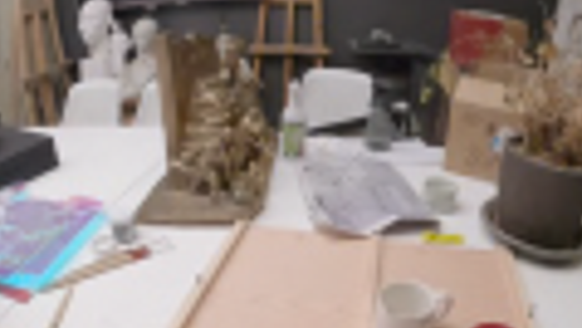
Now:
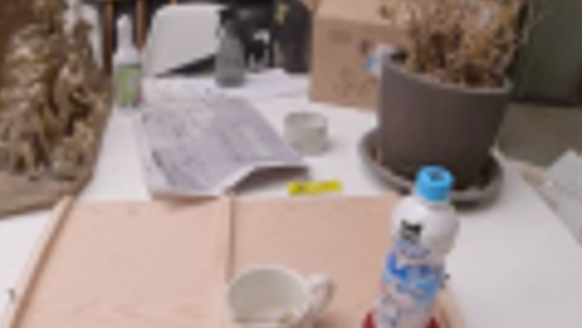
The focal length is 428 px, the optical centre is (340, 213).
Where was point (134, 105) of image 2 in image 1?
[296, 155]
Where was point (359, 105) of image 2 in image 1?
[483, 177]
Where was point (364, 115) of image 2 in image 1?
[486, 185]
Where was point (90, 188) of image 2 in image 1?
[263, 215]
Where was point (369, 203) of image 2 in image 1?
[484, 254]
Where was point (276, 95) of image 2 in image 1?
[417, 163]
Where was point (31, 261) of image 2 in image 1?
[216, 260]
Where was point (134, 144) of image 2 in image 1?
[297, 186]
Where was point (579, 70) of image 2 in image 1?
out of view
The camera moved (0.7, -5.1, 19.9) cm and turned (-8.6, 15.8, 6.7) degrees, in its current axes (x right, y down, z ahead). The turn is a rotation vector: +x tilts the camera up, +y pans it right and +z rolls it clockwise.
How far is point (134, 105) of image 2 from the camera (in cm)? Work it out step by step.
In image 1: (296, 155)
Lens distortion: too large to triangulate
Estimated depth: about 90.0 cm
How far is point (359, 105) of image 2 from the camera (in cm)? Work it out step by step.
In image 1: (483, 177)
Lens distortion: too large to triangulate
Estimated depth: about 100.4 cm
